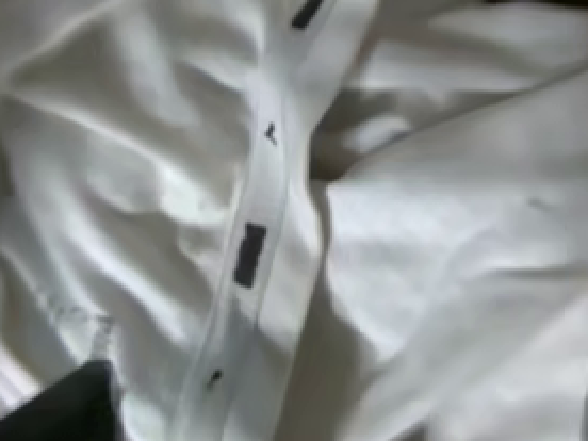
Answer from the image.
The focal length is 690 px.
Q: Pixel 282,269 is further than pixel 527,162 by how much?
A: Relative to pixel 527,162, pixel 282,269 is further back by 22 millimetres.
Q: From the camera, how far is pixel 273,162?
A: Measured from the camera, pixel 273,162 is 150 millimetres away.
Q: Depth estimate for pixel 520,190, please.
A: The z-distance from the camera to pixel 520,190 is 132 millimetres.
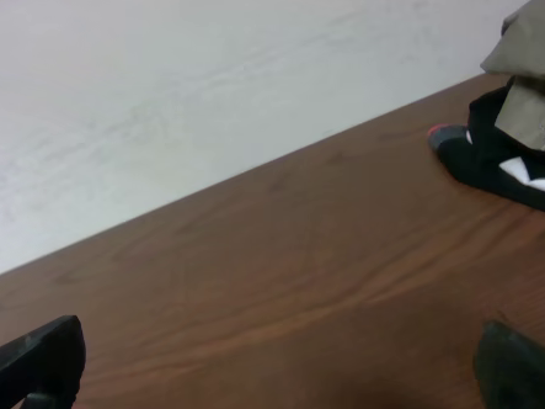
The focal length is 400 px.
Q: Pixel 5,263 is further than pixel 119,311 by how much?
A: Relative to pixel 119,311, pixel 5,263 is further back by 239 millimetres.
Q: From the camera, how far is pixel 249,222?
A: Measured from the camera, pixel 249,222 is 489 millimetres away.
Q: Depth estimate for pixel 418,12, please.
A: The z-distance from the camera to pixel 418,12 is 519 millimetres.
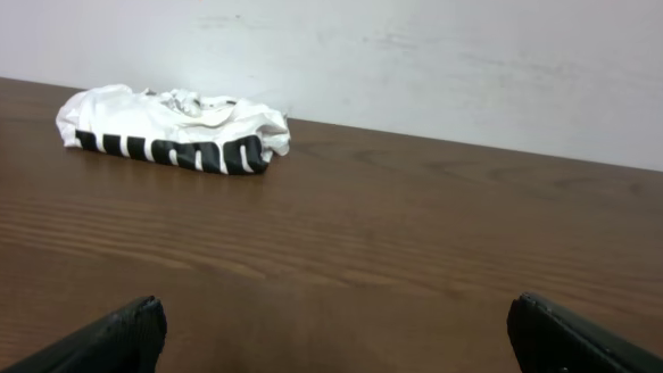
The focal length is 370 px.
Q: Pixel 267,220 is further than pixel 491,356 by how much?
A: Relative to pixel 491,356, pixel 267,220 is further back by 103 millimetres.
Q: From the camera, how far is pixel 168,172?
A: Measured from the camera, pixel 168,172 is 437 millimetres away.
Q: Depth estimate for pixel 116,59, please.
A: The z-distance from the camera to pixel 116,59 is 580 millimetres.
